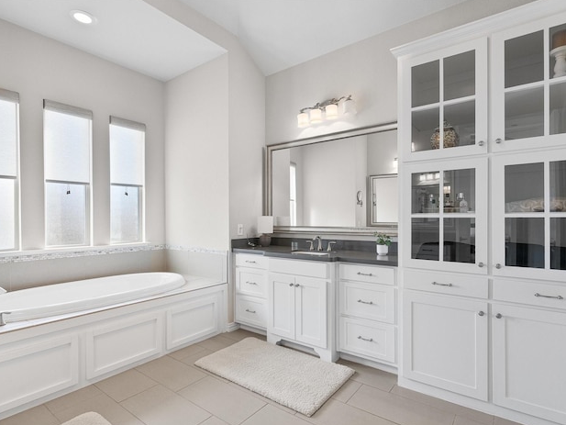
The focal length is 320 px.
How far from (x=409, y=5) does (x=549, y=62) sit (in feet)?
4.43

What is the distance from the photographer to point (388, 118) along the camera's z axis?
115 inches

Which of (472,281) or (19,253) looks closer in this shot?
(472,281)

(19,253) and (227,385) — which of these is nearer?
(227,385)

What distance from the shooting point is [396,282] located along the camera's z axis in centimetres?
237

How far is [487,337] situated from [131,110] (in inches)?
158

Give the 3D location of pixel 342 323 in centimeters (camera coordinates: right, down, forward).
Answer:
(49, 92, 261)

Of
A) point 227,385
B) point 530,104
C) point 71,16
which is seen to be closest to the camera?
point 530,104

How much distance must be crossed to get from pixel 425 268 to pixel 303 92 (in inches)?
90.5

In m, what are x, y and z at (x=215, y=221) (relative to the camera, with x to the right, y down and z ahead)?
(-0.74, 0.10, 3.49)

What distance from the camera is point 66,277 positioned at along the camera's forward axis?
10.3 feet

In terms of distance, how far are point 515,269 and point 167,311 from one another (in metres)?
2.64

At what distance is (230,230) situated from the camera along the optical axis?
134 inches

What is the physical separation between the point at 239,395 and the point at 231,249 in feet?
5.00

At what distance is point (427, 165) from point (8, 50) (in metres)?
3.64

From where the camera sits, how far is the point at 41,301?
277 centimetres

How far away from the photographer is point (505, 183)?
192cm

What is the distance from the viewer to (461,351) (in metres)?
2.02

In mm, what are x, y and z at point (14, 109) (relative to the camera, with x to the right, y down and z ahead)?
(-2398, -916, 2852)

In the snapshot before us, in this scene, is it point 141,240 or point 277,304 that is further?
point 141,240

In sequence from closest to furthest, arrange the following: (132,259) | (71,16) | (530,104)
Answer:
(530,104), (71,16), (132,259)

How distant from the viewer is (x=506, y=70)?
1.93 meters

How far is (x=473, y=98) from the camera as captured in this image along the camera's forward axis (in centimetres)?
203
